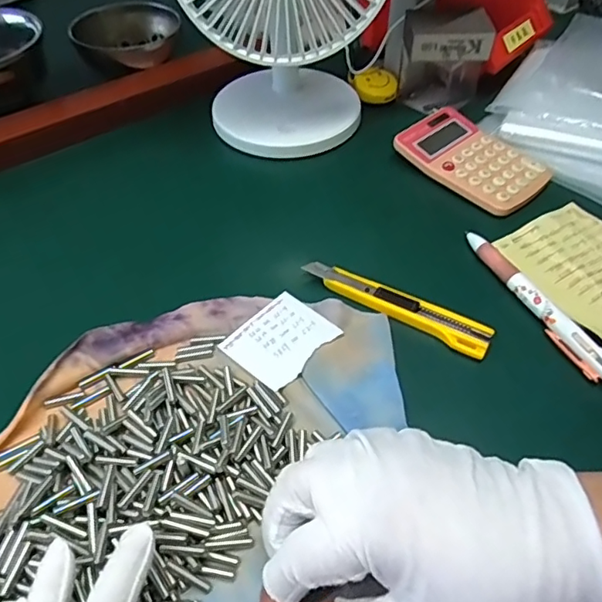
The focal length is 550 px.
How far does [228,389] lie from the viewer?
31.8cm

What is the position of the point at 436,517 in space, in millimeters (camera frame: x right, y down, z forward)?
(50, 79, 200)

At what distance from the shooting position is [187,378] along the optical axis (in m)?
0.319

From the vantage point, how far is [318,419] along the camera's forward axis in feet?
1.001

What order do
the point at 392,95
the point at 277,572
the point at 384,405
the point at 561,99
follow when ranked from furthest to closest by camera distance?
the point at 392,95, the point at 561,99, the point at 384,405, the point at 277,572

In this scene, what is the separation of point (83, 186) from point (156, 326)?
0.828 feet

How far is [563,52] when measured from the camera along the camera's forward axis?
489mm

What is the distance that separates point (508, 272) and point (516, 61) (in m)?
0.308

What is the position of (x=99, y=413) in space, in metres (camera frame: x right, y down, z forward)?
(-0.115, 0.064, 0.311)

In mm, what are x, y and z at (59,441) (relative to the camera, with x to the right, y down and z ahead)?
(-131, 77, 297)

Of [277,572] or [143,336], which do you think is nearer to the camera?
[277,572]

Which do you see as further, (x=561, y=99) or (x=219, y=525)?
(x=561, y=99)

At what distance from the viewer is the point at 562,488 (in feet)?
0.704

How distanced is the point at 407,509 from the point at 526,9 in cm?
54.9

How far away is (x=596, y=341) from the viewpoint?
1.087 feet

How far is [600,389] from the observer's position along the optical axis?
319 millimetres

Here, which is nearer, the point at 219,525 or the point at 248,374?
the point at 219,525

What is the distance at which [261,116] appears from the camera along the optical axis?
1.602 ft

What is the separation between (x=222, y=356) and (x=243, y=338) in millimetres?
17

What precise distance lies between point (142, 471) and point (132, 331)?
0.096m

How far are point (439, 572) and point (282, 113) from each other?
0.402m

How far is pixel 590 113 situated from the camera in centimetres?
45.3

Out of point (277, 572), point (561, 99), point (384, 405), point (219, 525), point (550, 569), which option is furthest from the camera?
point (561, 99)
